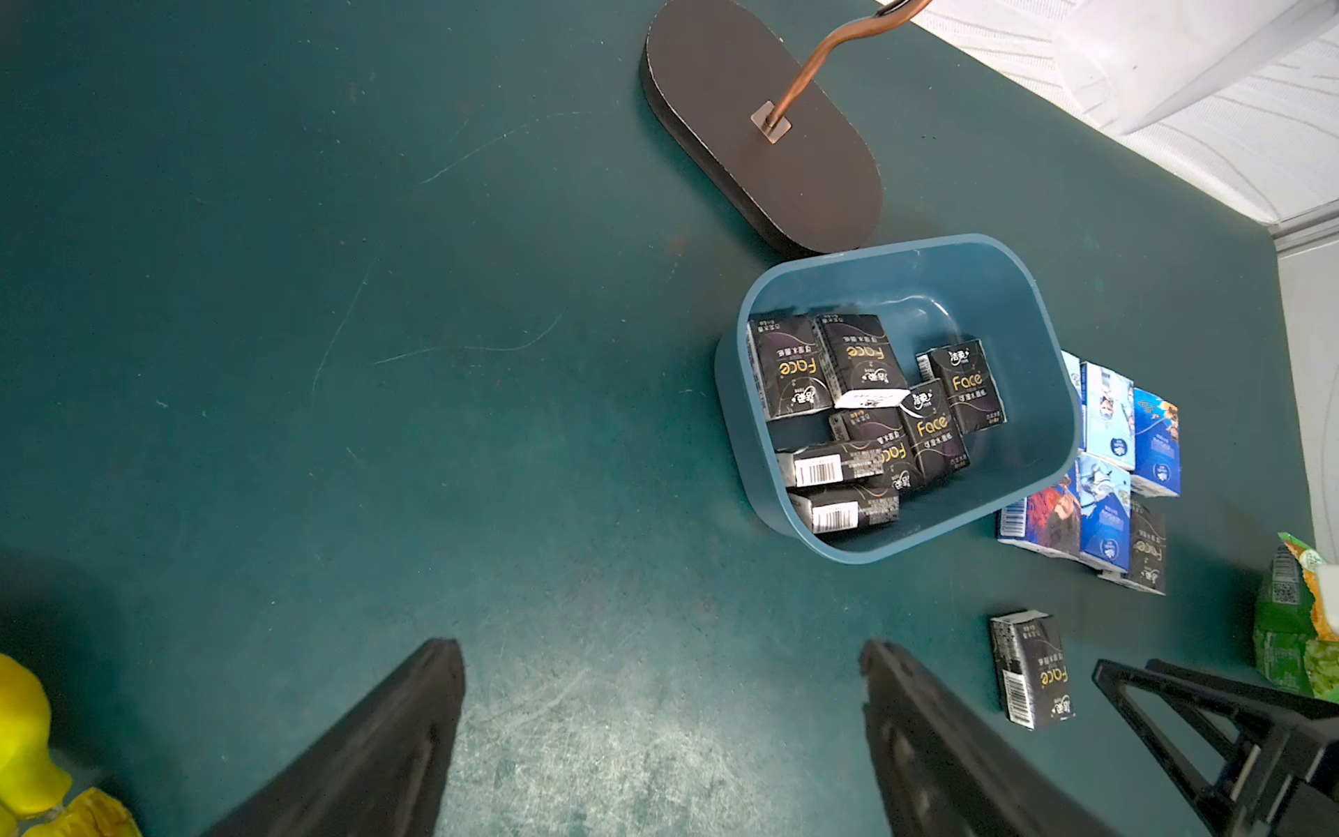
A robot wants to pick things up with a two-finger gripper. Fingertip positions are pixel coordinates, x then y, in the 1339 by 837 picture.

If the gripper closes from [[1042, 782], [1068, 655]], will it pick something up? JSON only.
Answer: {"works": false, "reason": "slips"}

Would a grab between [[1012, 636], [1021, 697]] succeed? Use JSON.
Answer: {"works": false, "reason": "too_narrow"}

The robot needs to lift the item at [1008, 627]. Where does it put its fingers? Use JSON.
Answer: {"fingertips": [[1018, 597], [1036, 734]]}

